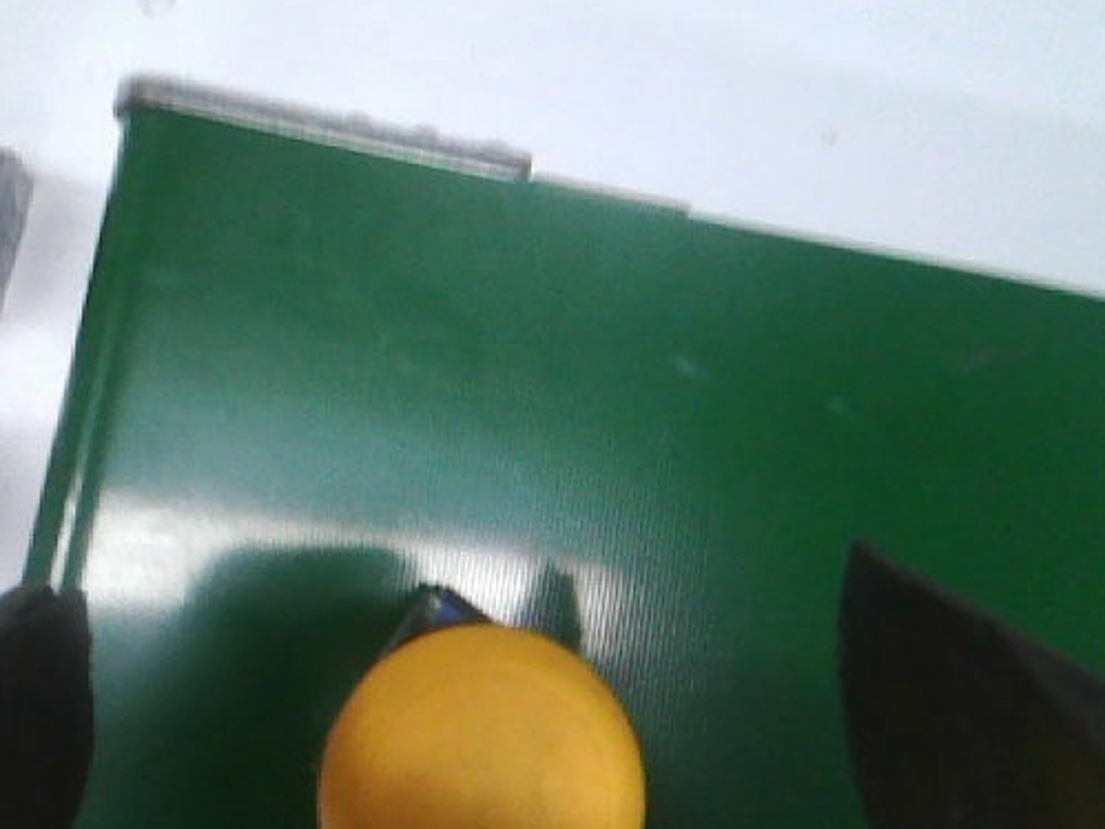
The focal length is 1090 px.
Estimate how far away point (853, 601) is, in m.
0.116
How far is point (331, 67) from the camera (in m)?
0.287
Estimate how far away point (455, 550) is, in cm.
20.3
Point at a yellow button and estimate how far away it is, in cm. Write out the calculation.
Pixel: (483, 799)
Opposite edges: (319, 797), (643, 797)
Size in pixels = 643 - 319 = 324 px
Physical size: about 3.6 cm
Depth = focal length * physical size / size in pixels = 1090 * 3.6 / 324 = 12.1 cm
